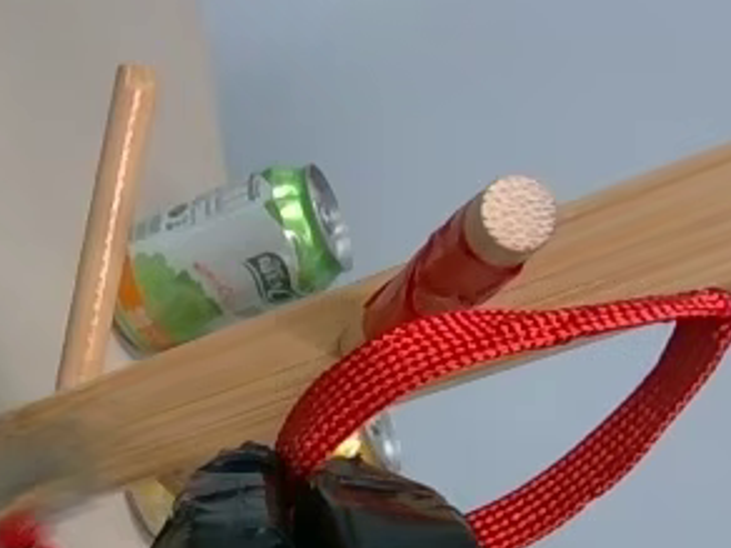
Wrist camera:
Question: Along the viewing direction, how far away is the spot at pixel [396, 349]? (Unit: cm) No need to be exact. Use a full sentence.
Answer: The spot at pixel [396, 349] has a depth from the camera of 9cm.

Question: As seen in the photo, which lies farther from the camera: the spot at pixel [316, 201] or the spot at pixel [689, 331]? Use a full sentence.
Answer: Of the spot at pixel [316, 201] and the spot at pixel [689, 331], the more distant from the viewpoint is the spot at pixel [316, 201].

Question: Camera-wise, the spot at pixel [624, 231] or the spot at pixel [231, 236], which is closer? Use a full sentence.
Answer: In the comparison between the spot at pixel [624, 231] and the spot at pixel [231, 236], the closer to the camera is the spot at pixel [624, 231].

